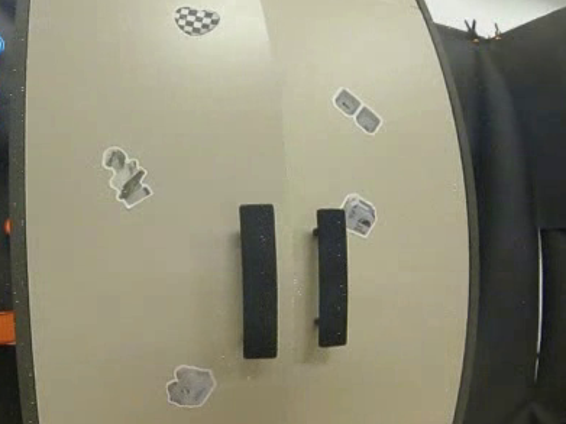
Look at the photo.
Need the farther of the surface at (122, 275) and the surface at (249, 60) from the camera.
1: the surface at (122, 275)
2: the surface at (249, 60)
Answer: 2
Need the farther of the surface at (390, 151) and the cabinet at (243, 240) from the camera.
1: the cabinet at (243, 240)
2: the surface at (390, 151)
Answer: 2
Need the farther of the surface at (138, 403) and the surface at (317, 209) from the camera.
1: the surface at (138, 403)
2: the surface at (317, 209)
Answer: 2
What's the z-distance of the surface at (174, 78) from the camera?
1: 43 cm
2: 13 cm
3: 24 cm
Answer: 1
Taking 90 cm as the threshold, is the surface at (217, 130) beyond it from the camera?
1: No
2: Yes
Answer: 1
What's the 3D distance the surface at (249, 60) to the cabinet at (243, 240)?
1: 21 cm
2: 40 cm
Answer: 1
